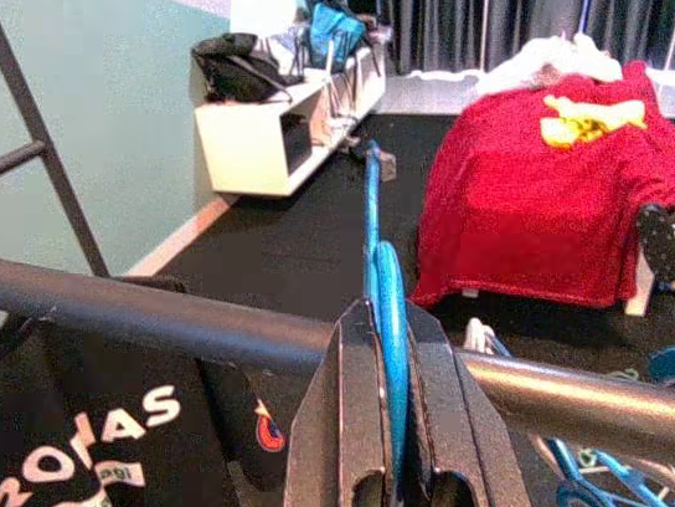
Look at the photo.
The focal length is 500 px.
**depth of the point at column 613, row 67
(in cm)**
146.0 centimetres

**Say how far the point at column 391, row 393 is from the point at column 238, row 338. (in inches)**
2.7 inches

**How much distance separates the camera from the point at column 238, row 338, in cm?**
13.8 centimetres

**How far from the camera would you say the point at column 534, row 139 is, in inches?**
48.9 inches

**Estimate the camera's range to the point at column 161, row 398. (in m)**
0.422 metres

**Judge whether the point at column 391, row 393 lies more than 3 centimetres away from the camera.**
yes

